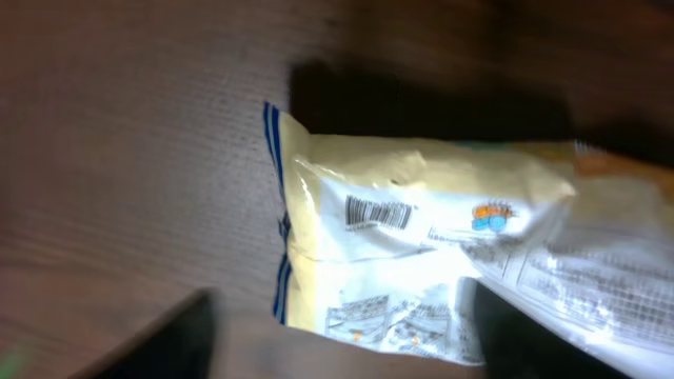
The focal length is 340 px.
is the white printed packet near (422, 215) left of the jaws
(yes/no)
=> no
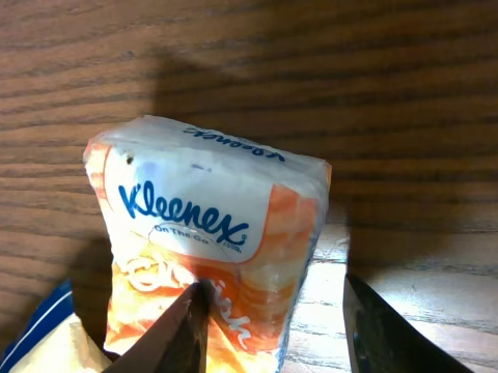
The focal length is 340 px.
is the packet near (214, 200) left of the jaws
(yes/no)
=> yes
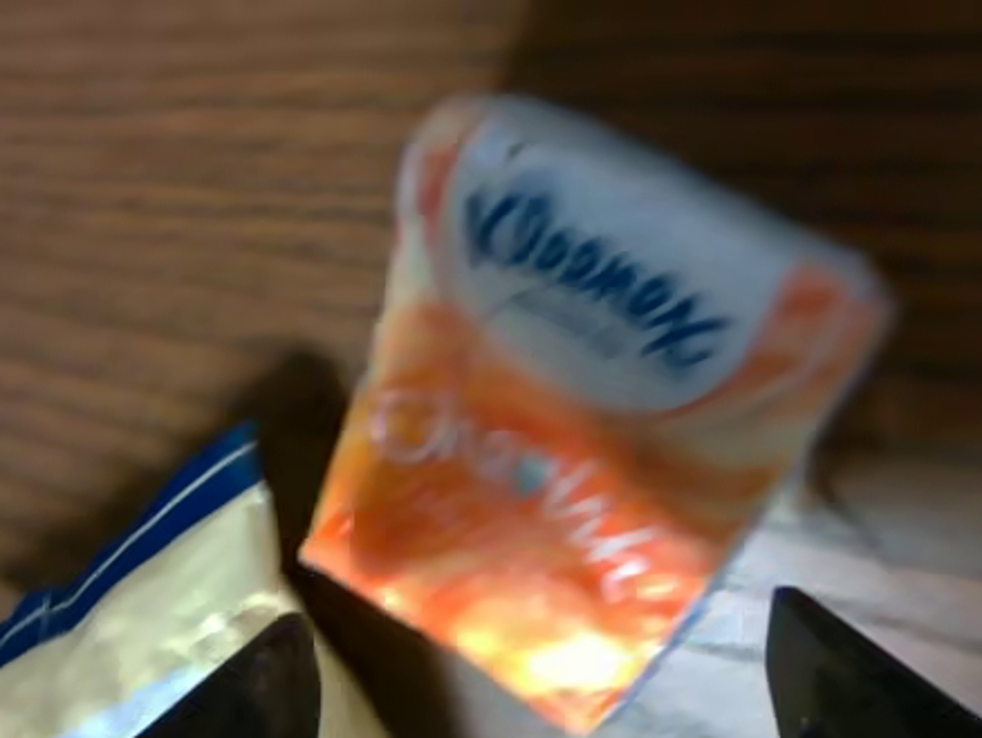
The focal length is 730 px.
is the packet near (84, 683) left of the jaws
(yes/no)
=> yes
